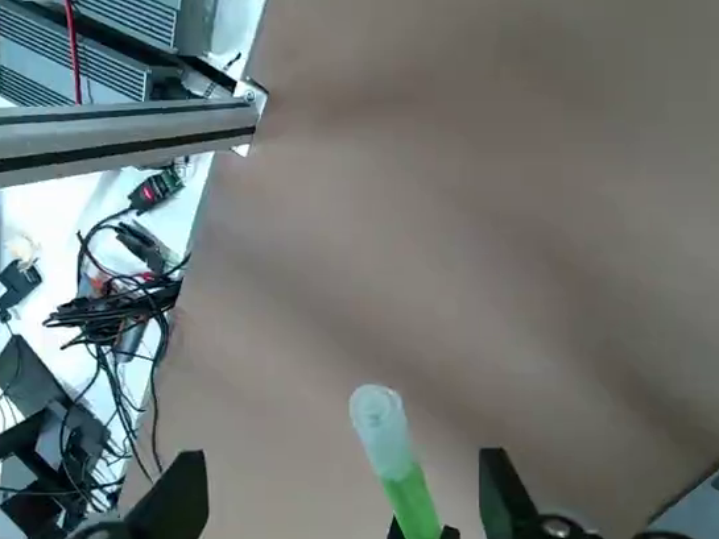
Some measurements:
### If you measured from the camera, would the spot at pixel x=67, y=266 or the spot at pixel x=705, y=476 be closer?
The spot at pixel x=705, y=476

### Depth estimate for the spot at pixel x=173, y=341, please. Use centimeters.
75.8 centimeters

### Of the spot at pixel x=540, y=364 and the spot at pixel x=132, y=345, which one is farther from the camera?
The spot at pixel x=132, y=345

